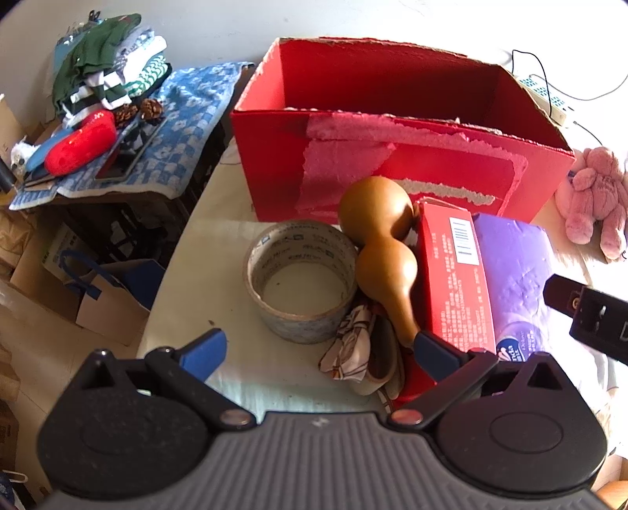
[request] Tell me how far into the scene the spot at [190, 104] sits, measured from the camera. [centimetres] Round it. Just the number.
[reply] 45
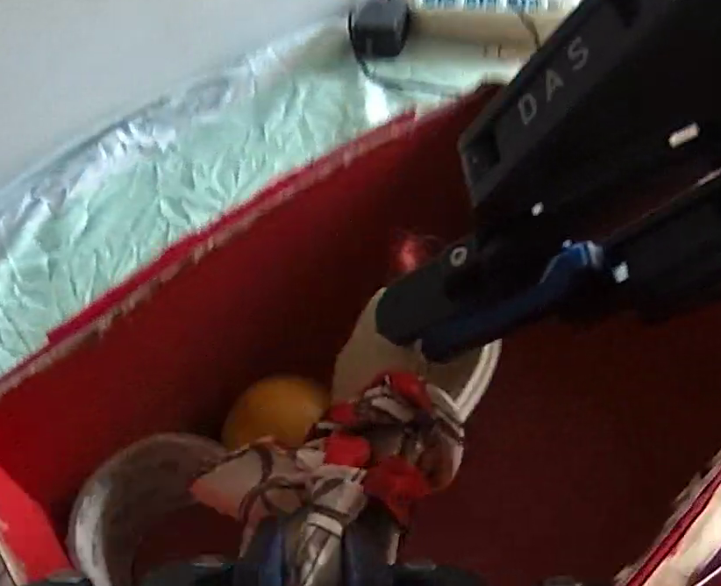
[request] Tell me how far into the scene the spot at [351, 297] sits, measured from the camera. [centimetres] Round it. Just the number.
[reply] 33
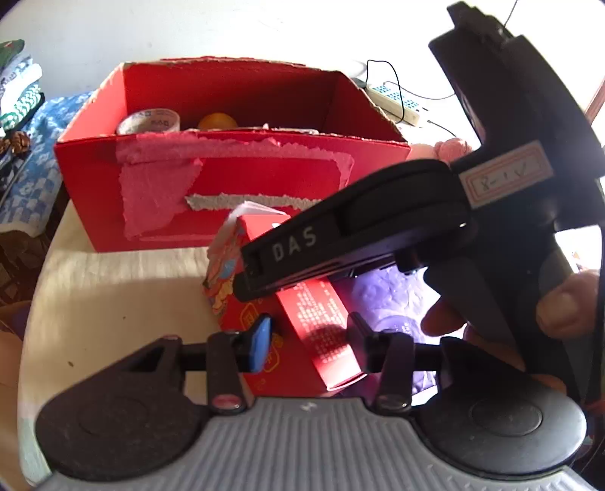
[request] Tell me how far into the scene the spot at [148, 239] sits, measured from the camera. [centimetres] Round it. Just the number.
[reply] 23
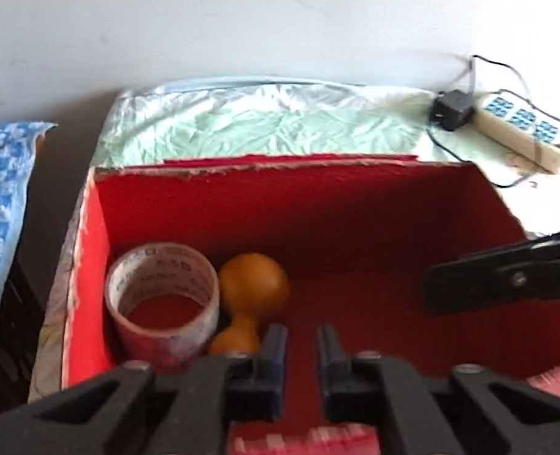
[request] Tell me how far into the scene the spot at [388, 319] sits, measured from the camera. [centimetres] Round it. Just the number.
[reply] 37
